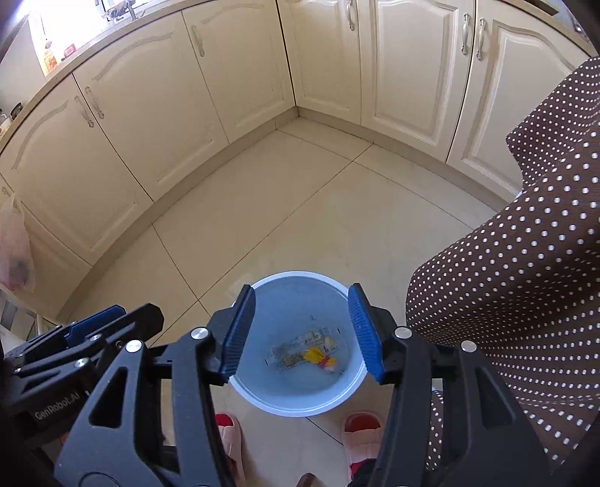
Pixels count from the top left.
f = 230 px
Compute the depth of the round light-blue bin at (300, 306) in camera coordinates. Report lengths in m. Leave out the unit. 0.481
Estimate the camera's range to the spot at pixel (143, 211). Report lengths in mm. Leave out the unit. 796
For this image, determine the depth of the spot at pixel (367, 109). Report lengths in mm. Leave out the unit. 835
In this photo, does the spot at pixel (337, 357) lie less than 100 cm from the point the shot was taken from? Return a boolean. True
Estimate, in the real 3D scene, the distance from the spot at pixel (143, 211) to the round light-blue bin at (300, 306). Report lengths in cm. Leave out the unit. 76.3
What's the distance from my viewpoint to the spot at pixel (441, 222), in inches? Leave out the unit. 27.1
